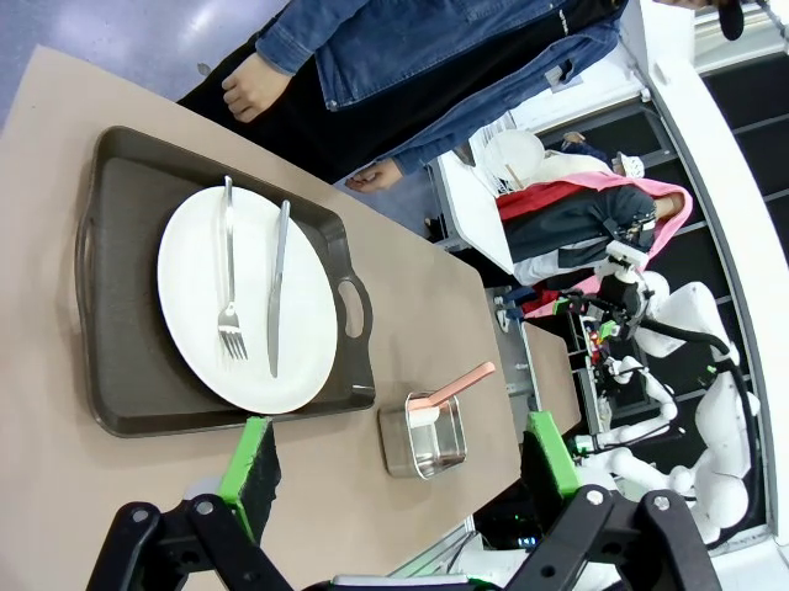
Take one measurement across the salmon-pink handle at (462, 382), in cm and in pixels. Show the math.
Actual size ≈ 13.7 cm
Edges: (409, 410), (494, 366)
Size in the image = √((494 - 409)² + (410 - 366)²) = 96 px
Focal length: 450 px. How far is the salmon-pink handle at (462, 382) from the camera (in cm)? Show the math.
Distance = focal length × actual size / size in the image = 450 × 13.7 / 96 = 64.2 cm
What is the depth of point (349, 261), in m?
0.65
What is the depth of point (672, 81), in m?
3.31
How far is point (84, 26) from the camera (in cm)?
107.8
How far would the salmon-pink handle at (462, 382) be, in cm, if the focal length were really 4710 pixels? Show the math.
Distance = focal length × actual size / size in the image = 4710 × 13.7 / 96 = 672.2 cm
